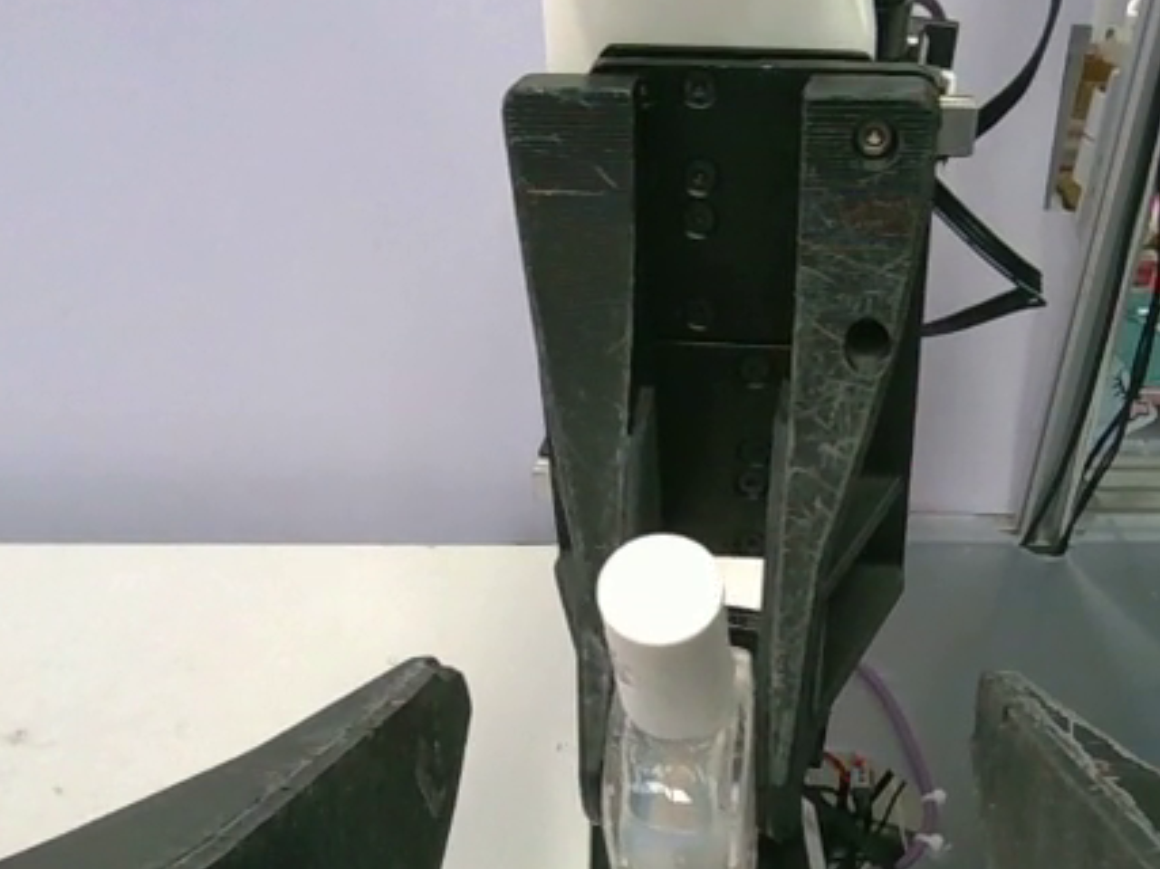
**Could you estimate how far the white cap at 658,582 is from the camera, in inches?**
5.8 inches

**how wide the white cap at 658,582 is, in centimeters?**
1.5 centimeters

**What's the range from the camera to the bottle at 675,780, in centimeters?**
16.6 centimeters

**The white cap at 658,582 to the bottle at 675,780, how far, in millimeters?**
34 millimeters

